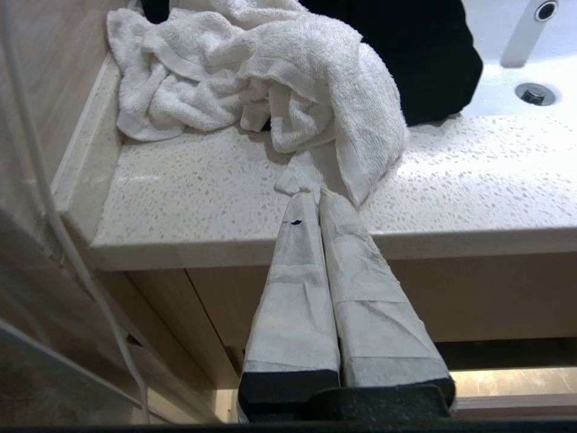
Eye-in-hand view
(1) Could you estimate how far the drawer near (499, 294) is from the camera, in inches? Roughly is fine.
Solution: 18 in
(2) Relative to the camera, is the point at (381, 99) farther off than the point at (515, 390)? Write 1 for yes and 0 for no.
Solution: 0
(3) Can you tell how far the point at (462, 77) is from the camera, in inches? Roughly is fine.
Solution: 14 in
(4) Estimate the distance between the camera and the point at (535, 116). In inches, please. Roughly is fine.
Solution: 15 in
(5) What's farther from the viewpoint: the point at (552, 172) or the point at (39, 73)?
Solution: the point at (552, 172)
